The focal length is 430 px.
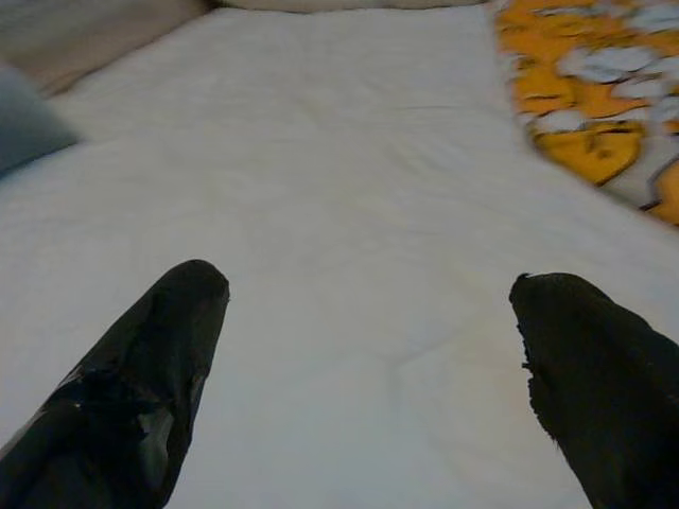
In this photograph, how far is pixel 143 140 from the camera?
23.01 inches

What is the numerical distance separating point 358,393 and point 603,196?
12.74 inches

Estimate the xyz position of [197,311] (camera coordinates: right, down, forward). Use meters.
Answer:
(-0.028, 0.012, 0.085)

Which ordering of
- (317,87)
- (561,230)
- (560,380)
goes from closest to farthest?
1. (560,380)
2. (561,230)
3. (317,87)

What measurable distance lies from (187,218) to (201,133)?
19.4 centimetres

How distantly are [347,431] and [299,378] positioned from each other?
0.050 metres

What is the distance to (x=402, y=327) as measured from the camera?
32.7 cm

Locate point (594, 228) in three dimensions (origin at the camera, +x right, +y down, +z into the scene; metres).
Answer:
(0.235, -0.021, 0.397)

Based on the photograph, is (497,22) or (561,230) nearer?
(561,230)

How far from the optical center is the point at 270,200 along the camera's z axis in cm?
46.2

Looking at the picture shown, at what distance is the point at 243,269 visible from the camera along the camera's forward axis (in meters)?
0.386

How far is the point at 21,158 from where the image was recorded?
52.2 centimetres

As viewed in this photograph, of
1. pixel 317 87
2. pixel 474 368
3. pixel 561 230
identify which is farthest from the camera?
pixel 317 87

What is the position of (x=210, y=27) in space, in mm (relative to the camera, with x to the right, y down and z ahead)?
(-290, -503, 964)

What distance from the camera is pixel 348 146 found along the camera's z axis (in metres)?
0.541

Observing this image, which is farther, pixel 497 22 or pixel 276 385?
pixel 497 22

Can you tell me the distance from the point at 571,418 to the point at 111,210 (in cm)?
49.1

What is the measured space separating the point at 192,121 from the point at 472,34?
56.1 centimetres

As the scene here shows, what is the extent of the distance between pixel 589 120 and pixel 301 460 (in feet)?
1.659

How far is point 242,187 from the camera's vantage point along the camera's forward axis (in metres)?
0.486

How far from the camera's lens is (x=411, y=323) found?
0.329 metres

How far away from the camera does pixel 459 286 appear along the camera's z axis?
35.4cm
